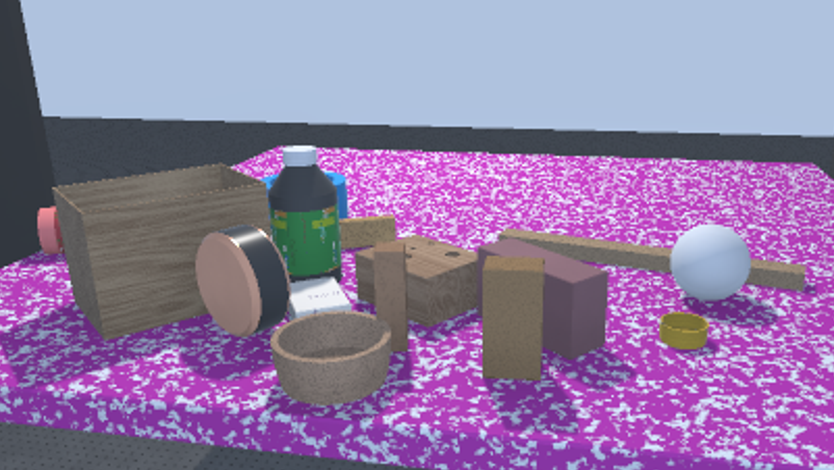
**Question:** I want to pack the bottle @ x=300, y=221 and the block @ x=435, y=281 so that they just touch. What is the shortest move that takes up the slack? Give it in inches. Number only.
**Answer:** 1.6

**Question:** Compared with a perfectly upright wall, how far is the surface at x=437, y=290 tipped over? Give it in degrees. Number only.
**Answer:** 0

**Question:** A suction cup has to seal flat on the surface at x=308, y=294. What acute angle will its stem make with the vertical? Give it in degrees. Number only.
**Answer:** 0

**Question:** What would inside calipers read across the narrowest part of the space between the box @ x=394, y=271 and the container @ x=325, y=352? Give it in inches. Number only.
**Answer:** 0.2

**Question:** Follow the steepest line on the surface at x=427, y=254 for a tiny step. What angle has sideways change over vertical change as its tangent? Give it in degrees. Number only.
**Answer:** 90

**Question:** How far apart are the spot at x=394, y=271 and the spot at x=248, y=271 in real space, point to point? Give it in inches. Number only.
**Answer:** 4.3

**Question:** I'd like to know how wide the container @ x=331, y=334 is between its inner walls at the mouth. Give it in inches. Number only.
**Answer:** 2.8

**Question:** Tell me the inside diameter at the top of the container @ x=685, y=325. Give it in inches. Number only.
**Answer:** 1.3

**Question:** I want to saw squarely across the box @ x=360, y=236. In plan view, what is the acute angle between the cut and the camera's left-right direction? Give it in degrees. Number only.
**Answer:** 78

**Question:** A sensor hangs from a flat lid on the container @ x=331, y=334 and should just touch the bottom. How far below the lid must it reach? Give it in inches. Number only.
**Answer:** 1.0

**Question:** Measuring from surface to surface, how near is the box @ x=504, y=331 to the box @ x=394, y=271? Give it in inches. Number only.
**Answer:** 2.4

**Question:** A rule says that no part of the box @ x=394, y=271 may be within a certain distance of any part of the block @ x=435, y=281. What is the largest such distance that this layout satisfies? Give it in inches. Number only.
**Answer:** 1.0

